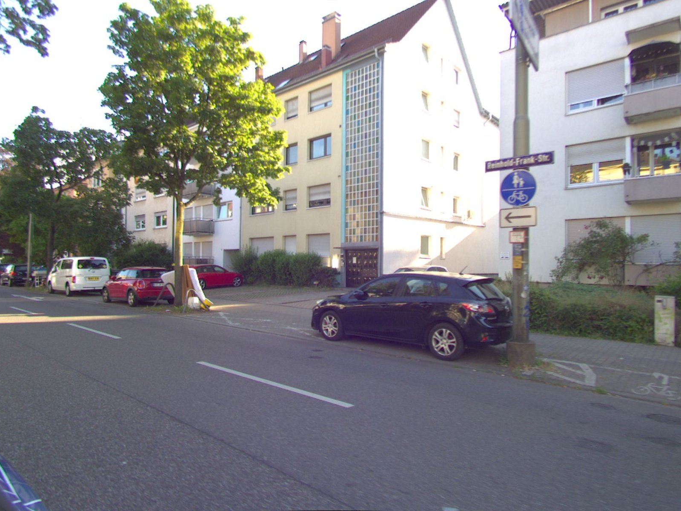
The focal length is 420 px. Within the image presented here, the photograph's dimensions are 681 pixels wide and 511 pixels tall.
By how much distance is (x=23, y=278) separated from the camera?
2720 cm

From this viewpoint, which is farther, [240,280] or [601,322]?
[240,280]

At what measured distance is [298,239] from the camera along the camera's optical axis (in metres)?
25.2

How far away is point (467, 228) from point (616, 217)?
43.4ft

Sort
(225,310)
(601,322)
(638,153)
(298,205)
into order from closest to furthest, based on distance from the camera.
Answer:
(601,322)
(225,310)
(638,153)
(298,205)

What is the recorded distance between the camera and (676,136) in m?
14.7

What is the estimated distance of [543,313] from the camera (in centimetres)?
1034

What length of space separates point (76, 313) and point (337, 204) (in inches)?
541

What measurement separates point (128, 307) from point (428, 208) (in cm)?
1672

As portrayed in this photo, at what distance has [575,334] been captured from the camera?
9.59 meters

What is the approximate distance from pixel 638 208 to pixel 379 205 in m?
10.6

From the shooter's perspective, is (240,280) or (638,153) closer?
(638,153)

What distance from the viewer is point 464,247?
92.6 feet

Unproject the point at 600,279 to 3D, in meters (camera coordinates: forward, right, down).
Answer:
(15.62, 9.48, 0.86)

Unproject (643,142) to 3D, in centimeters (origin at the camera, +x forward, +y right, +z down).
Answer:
(1532, 1083, -393)

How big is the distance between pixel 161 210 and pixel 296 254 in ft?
58.8

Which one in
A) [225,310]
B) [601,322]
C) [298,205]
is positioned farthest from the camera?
[298,205]

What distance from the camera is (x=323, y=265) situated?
2381 cm

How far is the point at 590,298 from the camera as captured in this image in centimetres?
1137

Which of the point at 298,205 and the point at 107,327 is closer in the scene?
the point at 107,327

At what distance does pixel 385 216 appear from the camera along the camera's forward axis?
70.2ft

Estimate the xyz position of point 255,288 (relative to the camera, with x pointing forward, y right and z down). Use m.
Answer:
(24.98, -5.03, 1.89)

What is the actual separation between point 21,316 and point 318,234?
49.4ft
